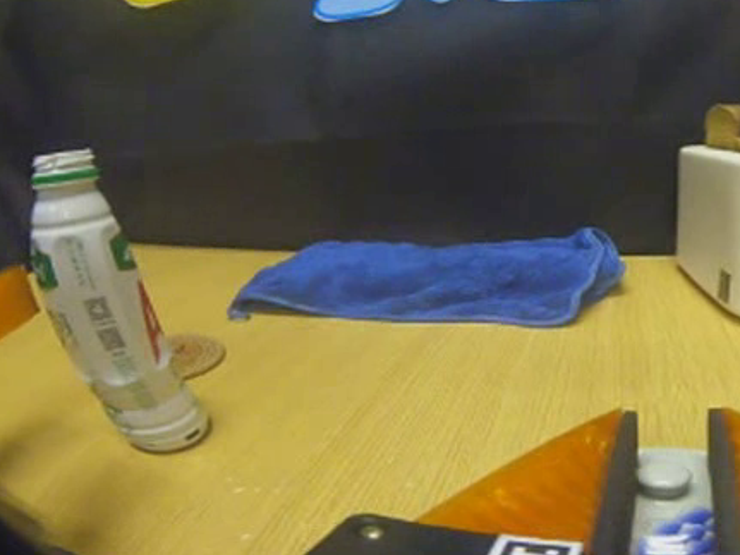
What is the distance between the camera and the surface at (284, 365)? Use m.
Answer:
Roughly 0.408 meters.
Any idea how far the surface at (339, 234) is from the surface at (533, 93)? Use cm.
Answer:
Somewhere around 33.2 centimeters.
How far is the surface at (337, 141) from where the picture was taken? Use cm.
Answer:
Roughly 66.5 centimeters from the viewpoint.
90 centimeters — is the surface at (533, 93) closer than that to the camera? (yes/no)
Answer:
yes
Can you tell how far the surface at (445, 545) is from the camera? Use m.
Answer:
The camera is 0.077 meters from the surface at (445, 545).
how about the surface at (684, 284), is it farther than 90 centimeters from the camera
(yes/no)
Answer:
no
